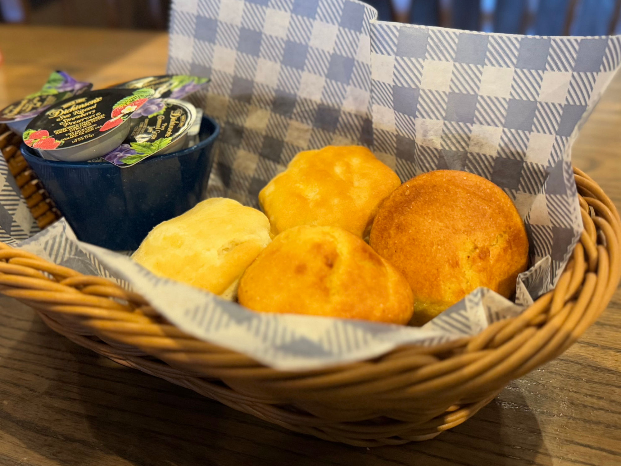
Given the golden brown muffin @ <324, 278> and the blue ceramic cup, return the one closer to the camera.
The golden brown muffin
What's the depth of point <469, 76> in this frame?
34.8 centimeters
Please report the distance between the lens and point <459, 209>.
32.0 centimeters
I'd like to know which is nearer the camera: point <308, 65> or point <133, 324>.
Point <133, 324>
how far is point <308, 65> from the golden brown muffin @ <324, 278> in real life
16.6 centimeters
